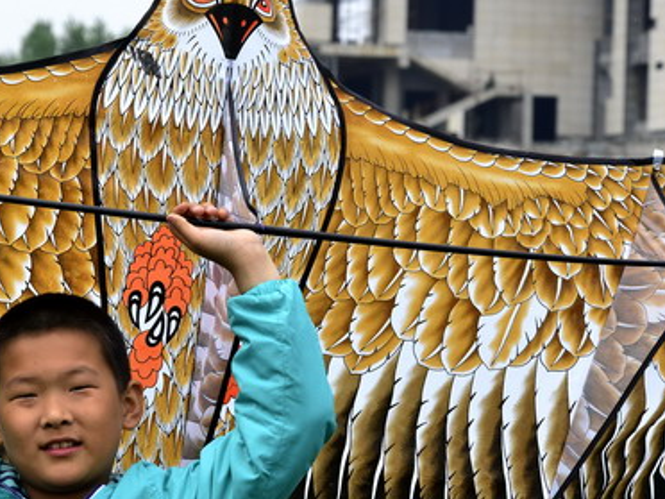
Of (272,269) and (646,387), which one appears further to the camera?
(646,387)

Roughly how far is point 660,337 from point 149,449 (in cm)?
110

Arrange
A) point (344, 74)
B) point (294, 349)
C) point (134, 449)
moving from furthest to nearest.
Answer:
point (344, 74) > point (134, 449) > point (294, 349)

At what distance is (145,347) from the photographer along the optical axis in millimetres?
4016

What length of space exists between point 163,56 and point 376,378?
83cm

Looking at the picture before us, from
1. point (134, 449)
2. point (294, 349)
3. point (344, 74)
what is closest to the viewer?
point (294, 349)

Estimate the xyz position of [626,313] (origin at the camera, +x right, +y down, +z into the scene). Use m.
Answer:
(0.63, 0.14, 4.22)

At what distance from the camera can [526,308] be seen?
421 centimetres

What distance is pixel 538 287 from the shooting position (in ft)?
13.8

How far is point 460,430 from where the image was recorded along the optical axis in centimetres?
419

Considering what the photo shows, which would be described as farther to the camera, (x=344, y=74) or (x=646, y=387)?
(x=344, y=74)

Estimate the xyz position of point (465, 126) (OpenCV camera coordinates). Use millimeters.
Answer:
(3318, -3080, 49389)

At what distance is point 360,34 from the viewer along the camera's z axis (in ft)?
165

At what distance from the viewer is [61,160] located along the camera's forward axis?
3.95 meters

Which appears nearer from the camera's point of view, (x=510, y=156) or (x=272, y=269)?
(x=272, y=269)

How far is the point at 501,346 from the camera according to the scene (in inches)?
165

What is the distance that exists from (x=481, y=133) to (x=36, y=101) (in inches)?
1852

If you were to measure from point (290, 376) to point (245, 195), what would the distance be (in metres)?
1.19

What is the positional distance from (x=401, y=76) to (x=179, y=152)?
46034 mm

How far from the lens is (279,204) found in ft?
13.4

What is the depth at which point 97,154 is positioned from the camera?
3951 millimetres

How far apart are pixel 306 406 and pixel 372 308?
1.29m

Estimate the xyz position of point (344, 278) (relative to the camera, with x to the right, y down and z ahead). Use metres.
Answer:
(0.02, 0.06, 4.16)
